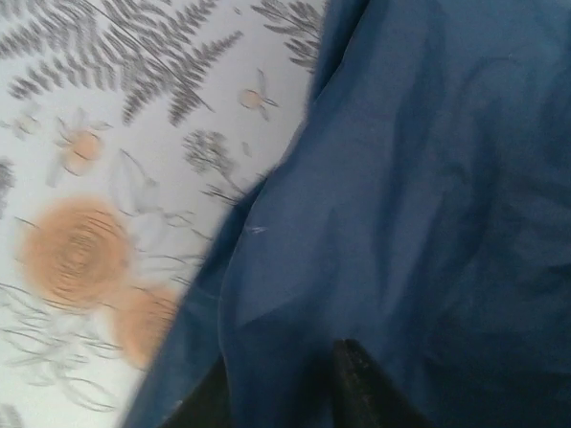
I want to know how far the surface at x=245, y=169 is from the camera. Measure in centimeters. 16.5 cm
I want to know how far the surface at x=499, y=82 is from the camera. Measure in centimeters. 16.8 cm
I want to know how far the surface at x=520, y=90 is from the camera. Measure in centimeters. 16.8 cm
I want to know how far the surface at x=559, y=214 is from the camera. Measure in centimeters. 15.8 cm
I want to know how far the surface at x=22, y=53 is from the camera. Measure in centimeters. 16.7 cm
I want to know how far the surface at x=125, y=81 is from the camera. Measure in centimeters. 16.8 cm
